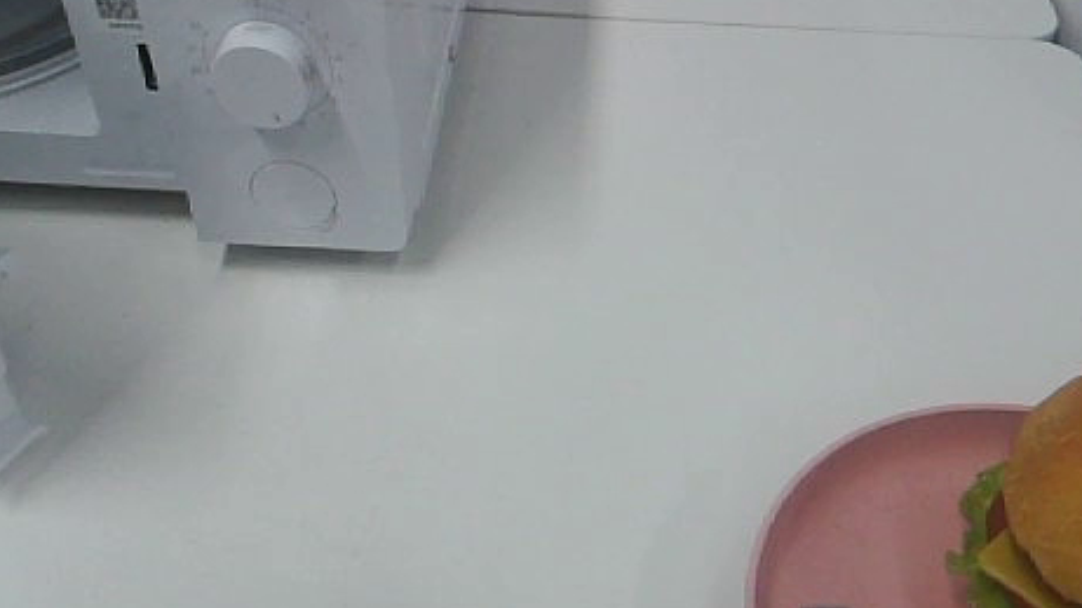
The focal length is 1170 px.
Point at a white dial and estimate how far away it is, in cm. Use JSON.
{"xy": [266, 71], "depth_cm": 43.6}
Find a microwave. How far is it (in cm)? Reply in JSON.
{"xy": [219, 36], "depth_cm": 44.3}
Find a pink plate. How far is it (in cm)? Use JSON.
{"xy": [860, 538], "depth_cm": 42.5}
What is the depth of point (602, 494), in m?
0.449
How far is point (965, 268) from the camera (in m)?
0.550
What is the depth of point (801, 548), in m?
0.416
